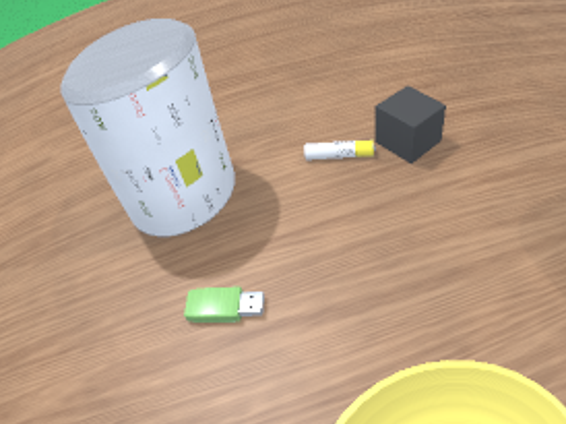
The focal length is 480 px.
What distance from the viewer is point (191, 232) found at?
0.292 m

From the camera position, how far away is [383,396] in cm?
18.6

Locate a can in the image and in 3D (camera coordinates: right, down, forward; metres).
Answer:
[151, 125], at (-0.065, -0.043, 0.228)

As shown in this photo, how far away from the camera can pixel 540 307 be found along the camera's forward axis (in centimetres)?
22.0

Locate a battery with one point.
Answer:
[339, 149]

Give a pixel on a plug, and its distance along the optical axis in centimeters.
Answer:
[222, 305], 24.6 centimeters

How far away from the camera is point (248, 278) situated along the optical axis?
0.263 m

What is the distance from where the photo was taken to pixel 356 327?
9.14 inches

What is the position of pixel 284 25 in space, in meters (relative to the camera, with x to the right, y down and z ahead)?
(-0.006, -0.180, 0.445)

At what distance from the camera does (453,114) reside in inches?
12.86

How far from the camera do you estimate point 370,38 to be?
1.343 ft

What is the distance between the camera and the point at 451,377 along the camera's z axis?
0.187 metres
